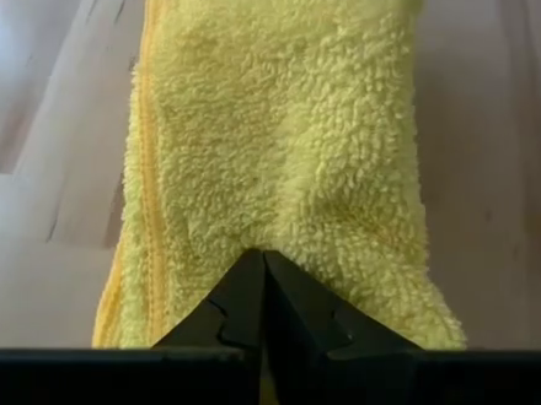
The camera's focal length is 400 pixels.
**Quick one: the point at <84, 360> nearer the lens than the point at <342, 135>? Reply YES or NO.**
YES

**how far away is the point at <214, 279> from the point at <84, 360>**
67 mm

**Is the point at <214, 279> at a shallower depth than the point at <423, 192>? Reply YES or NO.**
YES

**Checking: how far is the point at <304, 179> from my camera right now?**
102 mm

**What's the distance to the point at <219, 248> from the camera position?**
100 mm

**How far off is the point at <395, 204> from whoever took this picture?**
102 mm

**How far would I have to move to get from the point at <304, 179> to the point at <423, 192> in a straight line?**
42 mm

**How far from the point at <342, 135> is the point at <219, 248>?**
42 mm

